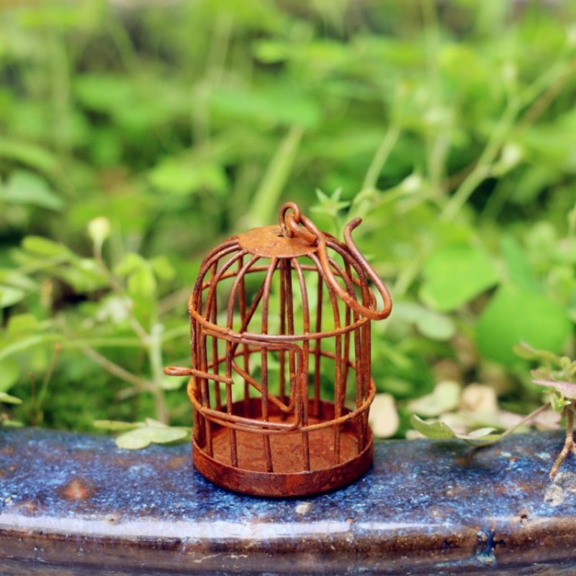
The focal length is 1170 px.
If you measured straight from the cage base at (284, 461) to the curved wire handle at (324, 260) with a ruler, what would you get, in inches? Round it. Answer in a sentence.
A straight line from the cage base at (284, 461) to the curved wire handle at (324, 260) would be 2 inches long.
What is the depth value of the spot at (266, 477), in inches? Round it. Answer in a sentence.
Measured from the camera, the spot at (266, 477) is 9 inches away.
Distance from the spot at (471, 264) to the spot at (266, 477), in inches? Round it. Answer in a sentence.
A straight line from the spot at (266, 477) to the spot at (471, 264) would be 4 inches long.
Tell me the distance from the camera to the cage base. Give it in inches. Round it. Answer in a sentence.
The cage base lies at roughly 9 inches from the camera.
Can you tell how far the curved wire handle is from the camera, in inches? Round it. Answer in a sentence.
As far as I can tell, the curved wire handle is 8 inches from the camera.
